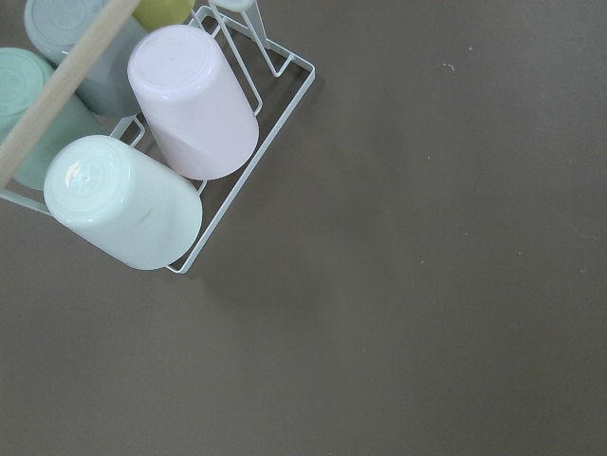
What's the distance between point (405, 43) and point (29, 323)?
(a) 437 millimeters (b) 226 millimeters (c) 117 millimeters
a
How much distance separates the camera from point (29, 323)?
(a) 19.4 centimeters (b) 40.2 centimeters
b
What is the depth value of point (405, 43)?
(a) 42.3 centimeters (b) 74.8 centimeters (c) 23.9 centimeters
a
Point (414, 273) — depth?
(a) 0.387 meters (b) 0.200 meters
a
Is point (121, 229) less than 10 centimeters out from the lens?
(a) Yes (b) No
b
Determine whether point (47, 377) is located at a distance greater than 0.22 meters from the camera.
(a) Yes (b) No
a
